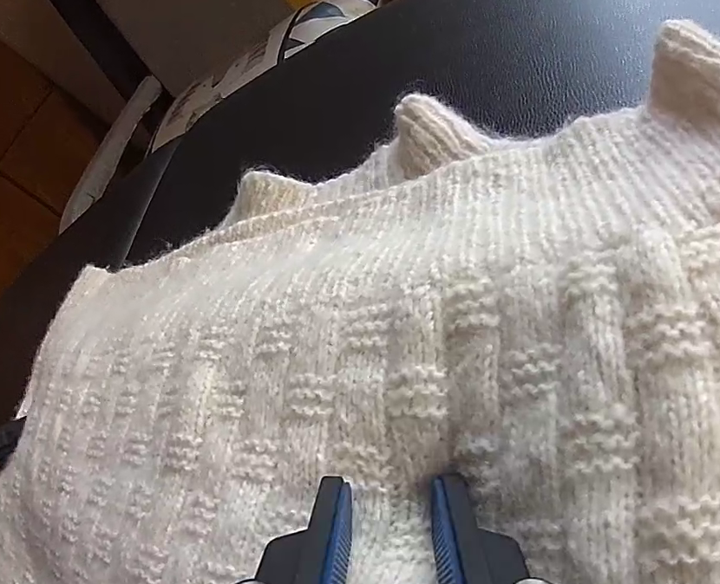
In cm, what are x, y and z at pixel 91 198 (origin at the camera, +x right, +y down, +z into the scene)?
(-49.3, -18.0, 88.2)

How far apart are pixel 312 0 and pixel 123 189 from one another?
1.751 ft

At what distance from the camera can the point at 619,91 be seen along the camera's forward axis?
0.603 ft

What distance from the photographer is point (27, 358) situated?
51.9 centimetres

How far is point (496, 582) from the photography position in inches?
3.13

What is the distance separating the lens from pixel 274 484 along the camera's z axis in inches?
5.50

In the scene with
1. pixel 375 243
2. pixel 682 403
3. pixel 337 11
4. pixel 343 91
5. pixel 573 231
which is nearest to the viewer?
pixel 682 403

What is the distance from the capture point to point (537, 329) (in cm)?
11.8

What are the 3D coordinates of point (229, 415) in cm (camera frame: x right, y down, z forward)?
(-4.2, 3.9, 16.4)

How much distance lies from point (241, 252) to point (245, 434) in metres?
0.100

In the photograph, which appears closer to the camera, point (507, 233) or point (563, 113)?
point (507, 233)

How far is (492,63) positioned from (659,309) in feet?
0.627

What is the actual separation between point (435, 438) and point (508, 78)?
0.596ft

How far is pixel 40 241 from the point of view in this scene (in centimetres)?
128.6

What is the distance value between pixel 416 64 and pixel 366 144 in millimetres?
66

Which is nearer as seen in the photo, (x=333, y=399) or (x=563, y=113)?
(x=333, y=399)

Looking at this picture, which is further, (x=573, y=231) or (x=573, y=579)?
(x=573, y=231)

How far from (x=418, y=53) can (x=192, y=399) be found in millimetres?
237

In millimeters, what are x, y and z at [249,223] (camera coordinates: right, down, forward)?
(-51, -32, 243)

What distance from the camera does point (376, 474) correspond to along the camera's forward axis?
12.6 cm

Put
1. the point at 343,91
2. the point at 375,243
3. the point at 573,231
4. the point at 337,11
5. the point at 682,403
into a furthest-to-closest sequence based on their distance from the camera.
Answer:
1. the point at 337,11
2. the point at 343,91
3. the point at 375,243
4. the point at 573,231
5. the point at 682,403

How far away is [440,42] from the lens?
29.1 cm

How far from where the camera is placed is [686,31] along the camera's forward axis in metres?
0.114
